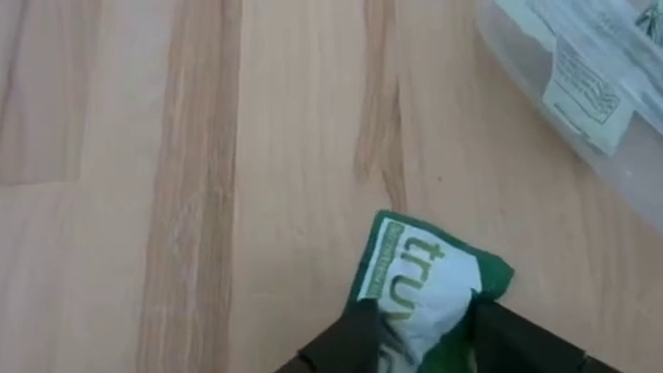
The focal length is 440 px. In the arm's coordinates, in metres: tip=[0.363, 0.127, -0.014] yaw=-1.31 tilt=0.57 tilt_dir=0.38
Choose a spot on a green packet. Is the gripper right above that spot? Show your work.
Green packet: at (425, 273)
Going straight down, the gripper lands at: (423, 316)
Gap right in the image ≈ 0.001 m
Gap up in the image ≈ 0.010 m
Image right, in the arm's axes = (cos(yaw), sin(yaw)) = (cos(-1.31), sin(-1.31)) = (0.258, -0.966)
Image up, in the arm's axes = (-sin(yaw), cos(yaw)) = (0.966, 0.258)
Move = gap right × image right + gap up × image up = 0.001 × (0.258, -0.966) + 0.010 × (0.966, 0.258) = (0.010, 0.002) m
Target = tip + move = (0.363, 0.127) + (0.010, 0.002) = (0.373, 0.129) m
Distance to move = √(0.010² + 0.002²) = 0.010 m
Lined up (within 0.02 m)? 0.010 < 0.02, so yes
